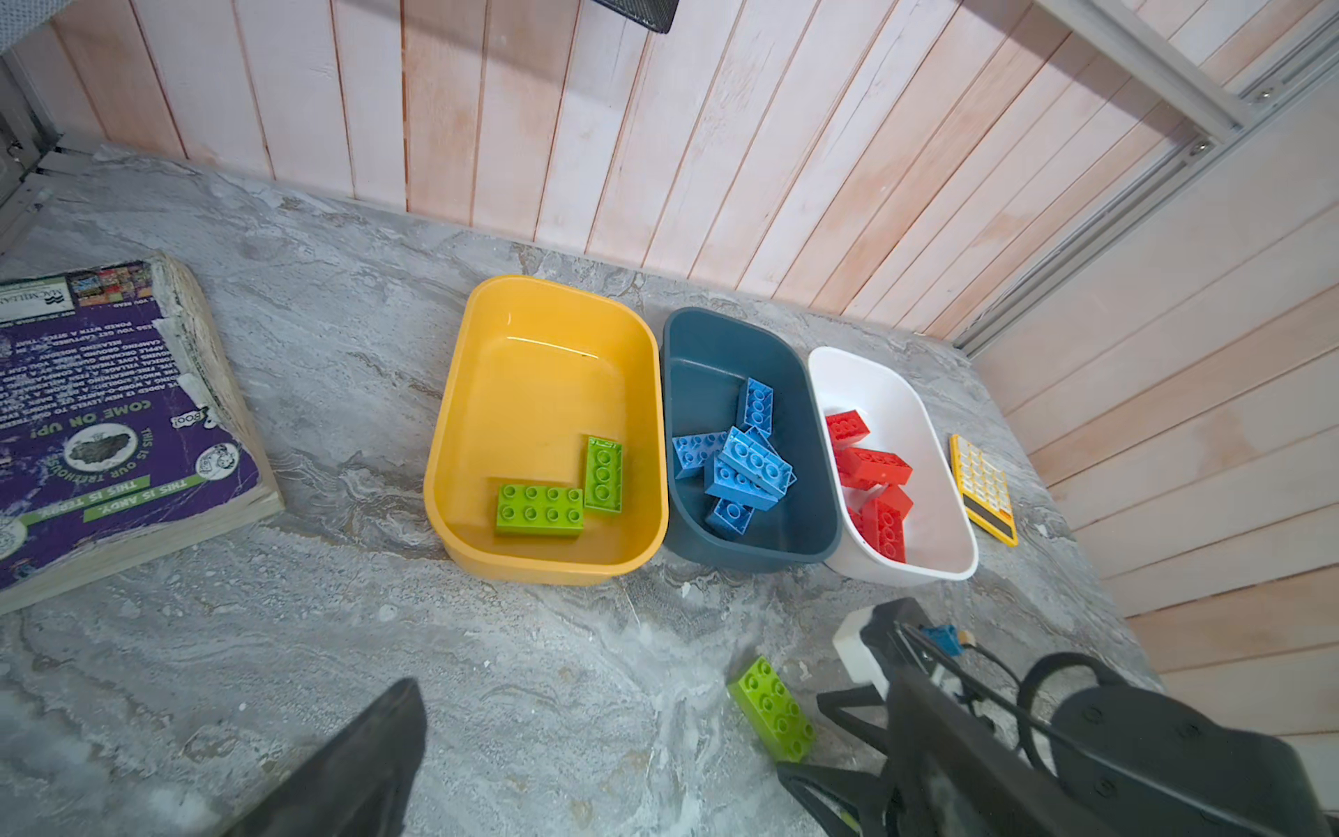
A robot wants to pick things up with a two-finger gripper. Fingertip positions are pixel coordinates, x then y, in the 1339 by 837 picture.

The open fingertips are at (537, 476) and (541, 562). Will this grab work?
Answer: Yes

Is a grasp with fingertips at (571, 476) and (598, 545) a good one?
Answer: No

